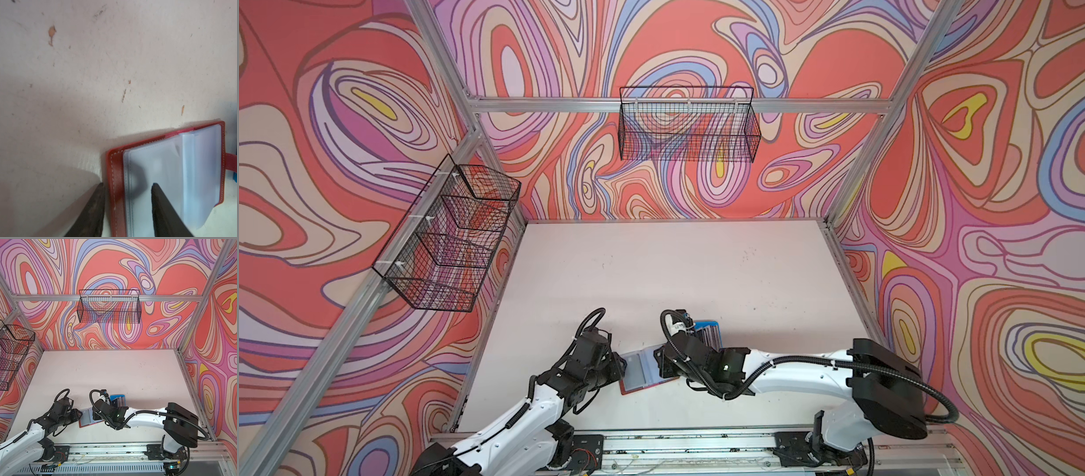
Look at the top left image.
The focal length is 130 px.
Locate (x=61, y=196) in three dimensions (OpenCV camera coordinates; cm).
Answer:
(-3.6, 4.7, 8.9)

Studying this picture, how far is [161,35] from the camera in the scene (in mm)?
112

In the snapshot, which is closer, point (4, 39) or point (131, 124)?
point (4, 39)

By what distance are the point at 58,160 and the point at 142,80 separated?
8.1 cm

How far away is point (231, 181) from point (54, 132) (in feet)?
0.811

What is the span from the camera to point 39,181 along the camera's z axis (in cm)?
8.3

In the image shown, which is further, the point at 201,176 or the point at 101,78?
the point at 201,176

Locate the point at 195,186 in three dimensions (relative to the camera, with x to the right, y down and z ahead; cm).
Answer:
(7.8, 6.5, 13.0)

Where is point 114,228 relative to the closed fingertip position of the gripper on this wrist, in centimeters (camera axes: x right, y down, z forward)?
(-0.9, 2.5, 0.4)

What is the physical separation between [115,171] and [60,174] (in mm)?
35

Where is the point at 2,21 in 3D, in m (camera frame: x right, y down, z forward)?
(-0.058, -0.046, 0.070)

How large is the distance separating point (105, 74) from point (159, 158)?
7.4 centimetres

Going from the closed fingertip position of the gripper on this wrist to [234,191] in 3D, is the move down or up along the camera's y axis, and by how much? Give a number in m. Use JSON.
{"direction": "down", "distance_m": 0.055}

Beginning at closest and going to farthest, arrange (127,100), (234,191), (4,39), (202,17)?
(4,39) < (127,100) < (202,17) < (234,191)

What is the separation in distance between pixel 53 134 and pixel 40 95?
0.023 metres

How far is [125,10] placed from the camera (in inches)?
3.79

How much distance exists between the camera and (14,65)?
74mm

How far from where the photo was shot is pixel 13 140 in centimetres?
7.6

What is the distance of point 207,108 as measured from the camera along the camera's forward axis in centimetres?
14.6

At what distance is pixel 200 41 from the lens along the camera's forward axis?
13.3cm

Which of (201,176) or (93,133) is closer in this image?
(93,133)

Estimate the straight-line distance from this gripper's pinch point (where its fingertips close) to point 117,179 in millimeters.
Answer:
11

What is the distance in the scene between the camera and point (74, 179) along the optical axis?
9.2 cm

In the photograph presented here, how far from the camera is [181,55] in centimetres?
12.3

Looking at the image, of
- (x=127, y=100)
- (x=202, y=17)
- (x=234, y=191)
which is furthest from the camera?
(x=234, y=191)

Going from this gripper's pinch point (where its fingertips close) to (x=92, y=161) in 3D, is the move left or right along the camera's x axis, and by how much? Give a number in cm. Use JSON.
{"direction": "left", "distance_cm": 2.5}
